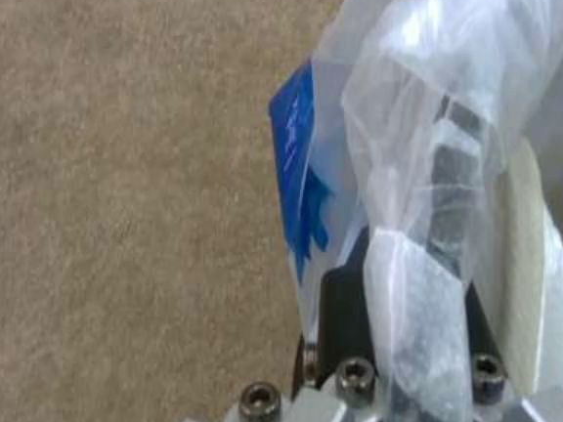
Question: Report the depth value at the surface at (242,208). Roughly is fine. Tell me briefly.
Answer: I'd say 44 cm.

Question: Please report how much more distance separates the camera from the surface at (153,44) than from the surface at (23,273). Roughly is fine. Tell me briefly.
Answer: 8 cm more distance.

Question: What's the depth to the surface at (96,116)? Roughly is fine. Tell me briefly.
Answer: The camera is 46 cm from the surface at (96,116).

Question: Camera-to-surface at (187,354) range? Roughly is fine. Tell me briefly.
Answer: 39 cm from the camera.

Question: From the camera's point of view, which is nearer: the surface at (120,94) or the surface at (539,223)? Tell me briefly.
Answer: Should be the surface at (539,223).

